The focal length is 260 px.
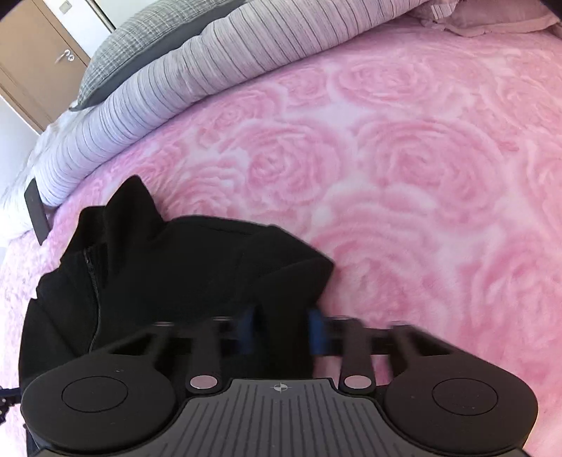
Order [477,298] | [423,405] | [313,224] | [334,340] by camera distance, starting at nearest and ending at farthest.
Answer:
[423,405]
[334,340]
[477,298]
[313,224]

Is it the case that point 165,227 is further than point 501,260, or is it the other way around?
point 165,227

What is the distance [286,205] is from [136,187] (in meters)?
0.15

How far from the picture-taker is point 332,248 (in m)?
0.20

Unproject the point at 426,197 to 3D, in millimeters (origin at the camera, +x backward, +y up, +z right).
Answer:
(-187, 37, 119)

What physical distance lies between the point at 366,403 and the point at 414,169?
20.7cm

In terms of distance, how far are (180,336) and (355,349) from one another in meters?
0.06

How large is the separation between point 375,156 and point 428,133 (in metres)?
0.06

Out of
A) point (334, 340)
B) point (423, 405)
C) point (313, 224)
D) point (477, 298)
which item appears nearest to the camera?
point (423, 405)

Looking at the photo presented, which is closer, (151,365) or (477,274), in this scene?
(151,365)

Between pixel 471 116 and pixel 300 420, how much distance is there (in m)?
0.30

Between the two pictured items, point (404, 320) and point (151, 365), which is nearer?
point (151, 365)

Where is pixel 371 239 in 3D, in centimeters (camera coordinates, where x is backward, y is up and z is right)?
(-19.1, 0.3, 7.0)

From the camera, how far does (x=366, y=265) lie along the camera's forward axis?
184mm

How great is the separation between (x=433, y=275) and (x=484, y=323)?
0.172 ft

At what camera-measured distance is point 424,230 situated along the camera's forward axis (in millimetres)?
177

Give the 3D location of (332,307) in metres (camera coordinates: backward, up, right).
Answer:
(-0.177, -0.044, 0.037)

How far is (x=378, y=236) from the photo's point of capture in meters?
0.19

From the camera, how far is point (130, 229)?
9.33 inches

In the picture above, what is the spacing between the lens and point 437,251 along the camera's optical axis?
16.7cm

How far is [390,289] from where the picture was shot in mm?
170

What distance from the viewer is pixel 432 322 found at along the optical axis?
5.82 inches

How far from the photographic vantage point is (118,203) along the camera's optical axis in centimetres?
23.1
